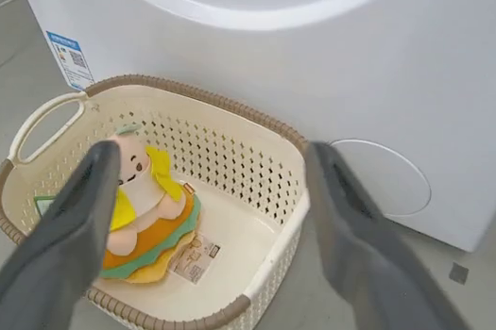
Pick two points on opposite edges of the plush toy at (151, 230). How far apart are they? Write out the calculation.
Actual size ≈ 14.5 cm
Edge pixels: (148, 281), (156, 148)
Size in the image = √((156 - 148)² + (281 - 148)²) = 133 px
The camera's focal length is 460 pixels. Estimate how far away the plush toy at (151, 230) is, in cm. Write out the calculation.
Distance = focal length × actual size / size in the image = 460 × 14.5 / 133 = 50.2 cm
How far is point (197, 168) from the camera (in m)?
0.591
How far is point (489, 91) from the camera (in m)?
0.338
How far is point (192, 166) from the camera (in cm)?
59.6
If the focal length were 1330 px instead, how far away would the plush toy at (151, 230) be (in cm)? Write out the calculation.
Distance = focal length × actual size / size in the image = 1330 × 14.5 / 133 = 145.0 cm
